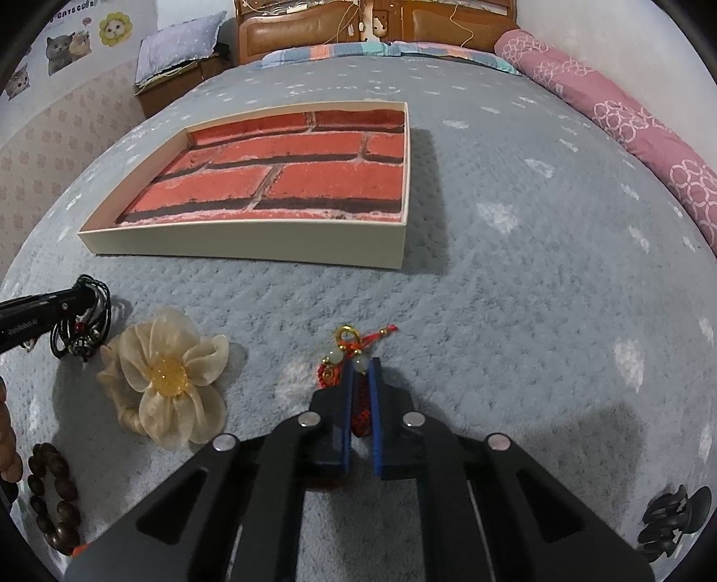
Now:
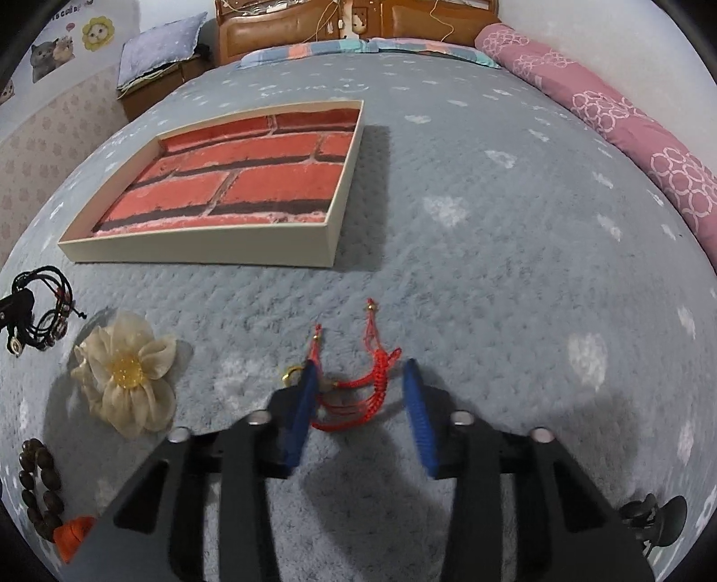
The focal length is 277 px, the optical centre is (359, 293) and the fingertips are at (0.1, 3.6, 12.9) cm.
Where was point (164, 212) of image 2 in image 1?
[201, 205]
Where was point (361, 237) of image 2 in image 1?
[424, 240]
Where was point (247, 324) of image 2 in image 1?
[311, 327]
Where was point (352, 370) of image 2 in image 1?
[428, 375]
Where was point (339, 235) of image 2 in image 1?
[405, 236]
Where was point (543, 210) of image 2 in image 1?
[583, 220]
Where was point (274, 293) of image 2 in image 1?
[340, 293]
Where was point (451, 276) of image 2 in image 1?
[512, 282]
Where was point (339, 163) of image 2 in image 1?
[390, 164]
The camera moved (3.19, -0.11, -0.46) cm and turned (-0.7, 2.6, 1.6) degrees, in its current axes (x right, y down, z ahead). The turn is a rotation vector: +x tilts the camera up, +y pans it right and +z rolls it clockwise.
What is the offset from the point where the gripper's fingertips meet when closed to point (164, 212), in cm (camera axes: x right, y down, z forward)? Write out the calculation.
Match in image 1: (201, 205)
Lens distortion: too large to triangulate
Depth ~ 21.2 cm
Right of the camera ~ -19.0 cm
Down from the camera ~ -7.9 cm
From the fingertips = (right, down, depth) - fingertips = (-19.0, -7.9, 21.2) - (0.1, 3.6, 12.9) = (-19.1, -11.5, 8.3) cm
Between the fingers? no
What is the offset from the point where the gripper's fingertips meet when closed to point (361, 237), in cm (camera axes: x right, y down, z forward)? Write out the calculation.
Match in image 1: (424, 240)
Lens distortion: small
Corrected for the turn = (424, 240) rotated by (0.7, -2.6, -1.6) degrees = (409, 235)
Parallax in x = 409 - 361 = 48 px
Pixels from centre = 409 - 359 = 50 px
Depth = (focal length * move right - pixels from centre * move ahead) / parallax = (277 * 3.19 - 50 * (-0.46)) / 48 = (883.63 - (-23)) / 48 = 906.63 / 48 = 18.9 cm
Right of the camera = (x - centre x) * depth / focal length = (361 - 359) * 18.9 / 277 = 0.1 cm
Down from the camera = (y - centre y) * depth / focal length = (237 - 293) * 18.9 / 277 = -3.8 cm
From the fingertips = (right, down, depth) - fingertips = (0.1, -3.8, 18.9) - (0.1, 3.6, 12.9) = (0.0, -7.4, 6.0) cm
Between the fingers? no
